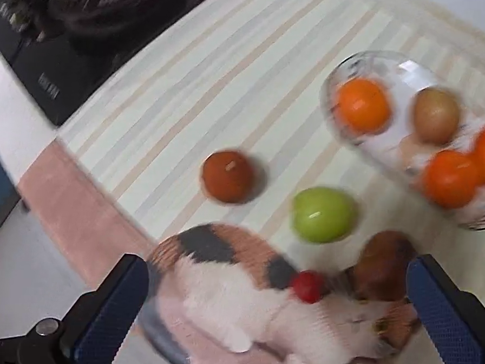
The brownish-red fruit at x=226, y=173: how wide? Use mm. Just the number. 53
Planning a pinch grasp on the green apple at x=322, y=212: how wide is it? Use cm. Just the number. 6.0
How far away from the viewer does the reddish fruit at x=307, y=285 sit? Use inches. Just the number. 11.3
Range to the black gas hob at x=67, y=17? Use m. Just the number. 0.418
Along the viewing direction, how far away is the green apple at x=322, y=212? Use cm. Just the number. 29.3
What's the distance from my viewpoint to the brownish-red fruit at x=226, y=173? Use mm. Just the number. 303
